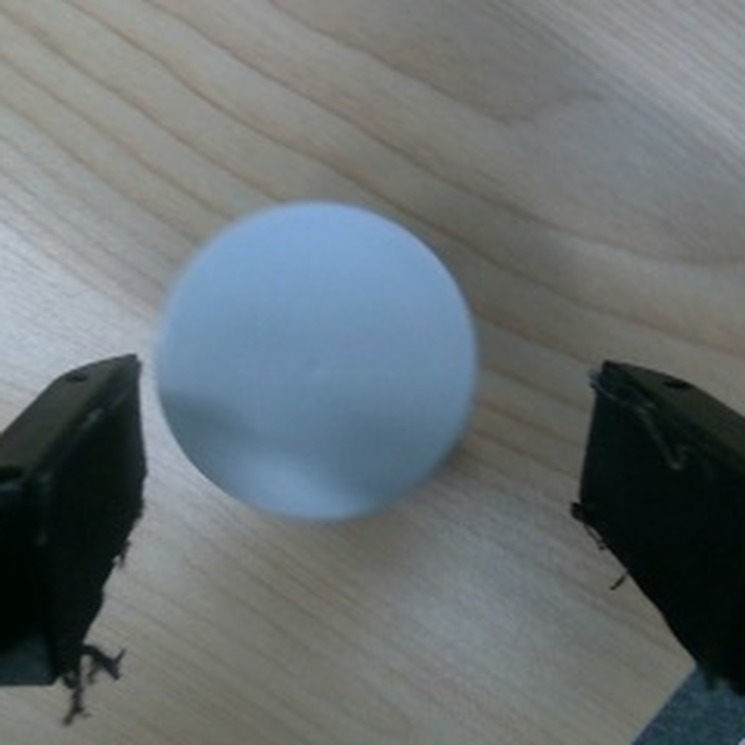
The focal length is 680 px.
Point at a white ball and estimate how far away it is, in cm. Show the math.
Pixel: (315, 380)
Edge pixels: (165, 310), (471, 412)
Size in the image = √((471 − 165)² + (412 − 310)²) = 323 px
True size ≈ 4.0 cm
Distance = focal length × true size ÷ size in the image = 680 × 4.0 ÷ 323 = 8.4 cm
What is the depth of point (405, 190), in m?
0.132
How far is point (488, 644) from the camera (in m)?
0.150
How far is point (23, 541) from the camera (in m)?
0.066
